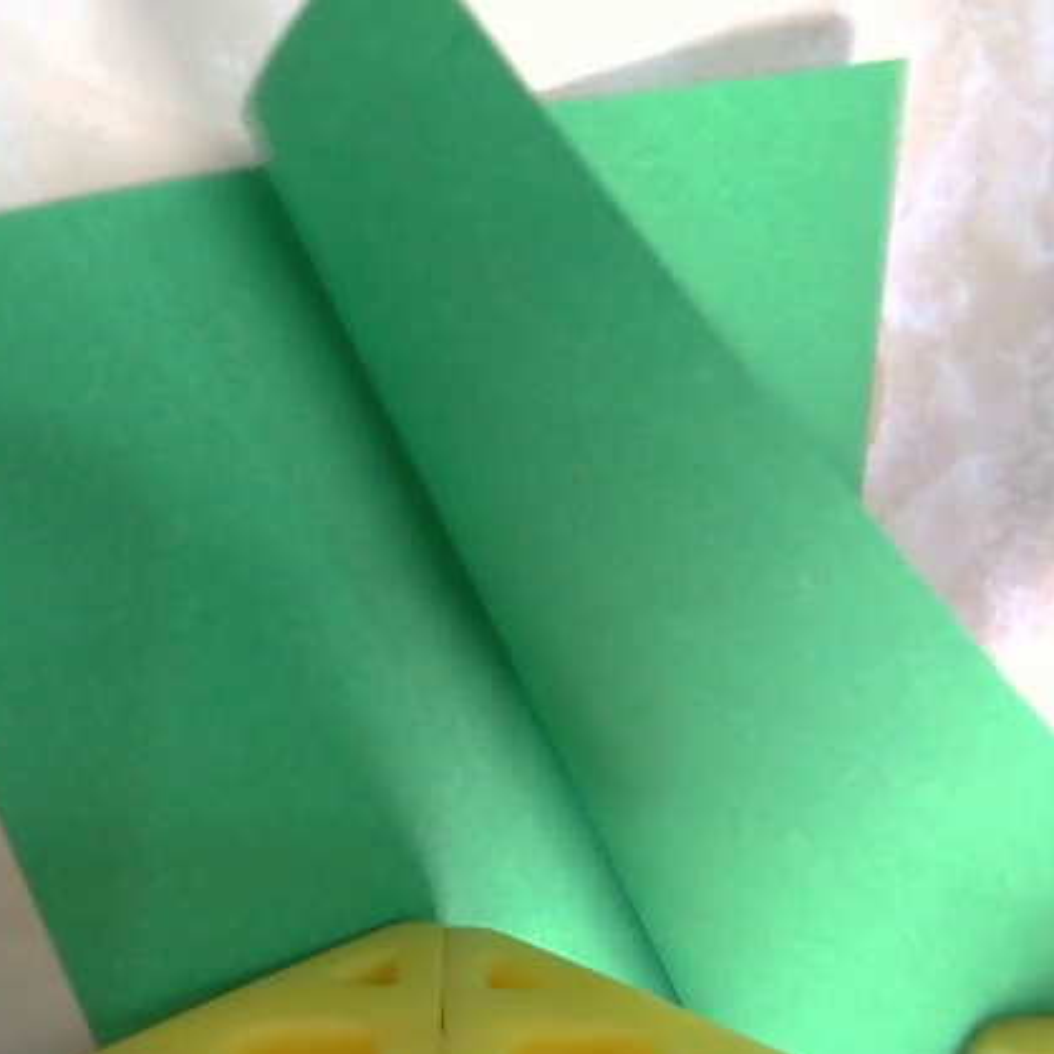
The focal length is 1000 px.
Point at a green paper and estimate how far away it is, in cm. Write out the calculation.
Pixel: (858, 843)
Edge pixels: (517, 669), (800, 435)
Size in the image = sqrt((800 - 517)**2 + (669 - 435)**2) = 367 px
True size ~ 3.0 cm
Distance from the camera = focal length * true size / size in the image = 1000 * 3.0 / 367 = 8.2 cm
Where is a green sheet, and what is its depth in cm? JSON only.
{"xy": [404, 561], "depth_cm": 7.7}
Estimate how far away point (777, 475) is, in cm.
7.8
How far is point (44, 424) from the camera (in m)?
0.058
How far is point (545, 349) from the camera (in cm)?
7.4
